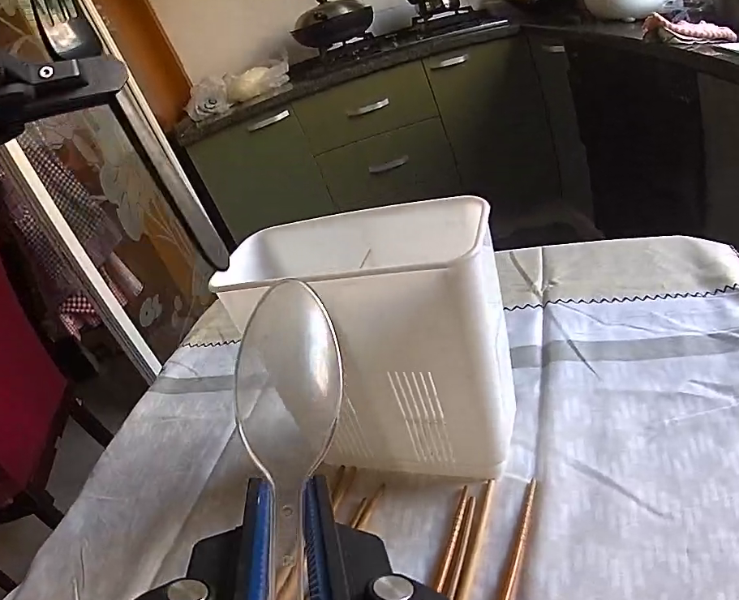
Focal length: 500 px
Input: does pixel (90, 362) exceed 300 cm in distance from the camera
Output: No
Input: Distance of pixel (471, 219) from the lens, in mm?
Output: The depth is 244 mm.
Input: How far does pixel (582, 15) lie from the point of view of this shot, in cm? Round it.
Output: Roughly 133 cm.
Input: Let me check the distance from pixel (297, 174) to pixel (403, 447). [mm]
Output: It's about 1554 mm.
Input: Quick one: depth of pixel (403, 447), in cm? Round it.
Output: 29 cm from the camera.
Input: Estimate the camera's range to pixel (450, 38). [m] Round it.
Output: It's 1.52 m away.
